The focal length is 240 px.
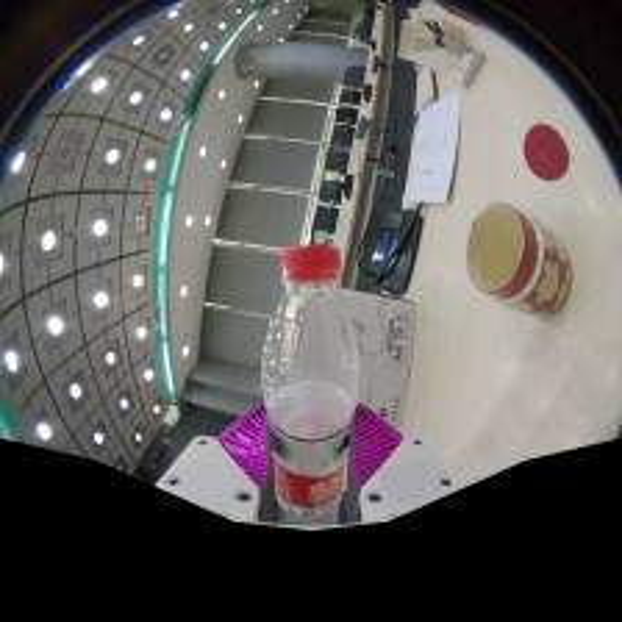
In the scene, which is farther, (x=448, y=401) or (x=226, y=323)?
(x=226, y=323)

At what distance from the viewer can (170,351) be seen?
3624 millimetres

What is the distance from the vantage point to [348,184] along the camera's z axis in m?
1.760

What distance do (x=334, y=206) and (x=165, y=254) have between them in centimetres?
325.1

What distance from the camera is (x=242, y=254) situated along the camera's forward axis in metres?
4.821

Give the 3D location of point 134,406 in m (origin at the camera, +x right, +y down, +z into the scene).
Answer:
(-2.454, 1.341, 2.446)

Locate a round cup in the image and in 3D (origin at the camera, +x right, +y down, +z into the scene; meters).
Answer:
(515,254), at (0.145, -0.040, 0.122)

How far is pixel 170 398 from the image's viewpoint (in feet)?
12.354

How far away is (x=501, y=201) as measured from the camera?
218 millimetres

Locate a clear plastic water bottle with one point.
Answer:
(309, 376)

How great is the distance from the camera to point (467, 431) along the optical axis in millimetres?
227

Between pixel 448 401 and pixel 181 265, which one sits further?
pixel 181 265

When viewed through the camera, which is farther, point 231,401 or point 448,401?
point 231,401

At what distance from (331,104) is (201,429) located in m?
7.475

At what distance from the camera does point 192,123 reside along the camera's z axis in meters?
2.348

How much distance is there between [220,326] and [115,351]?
3028 mm

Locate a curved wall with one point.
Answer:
(98, 223)

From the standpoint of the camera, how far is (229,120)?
3.353 meters

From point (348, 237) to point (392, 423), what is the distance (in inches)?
55.82

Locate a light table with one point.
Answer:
[501, 140]

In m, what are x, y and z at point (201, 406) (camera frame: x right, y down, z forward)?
(-2.166, 1.892, 4.101)
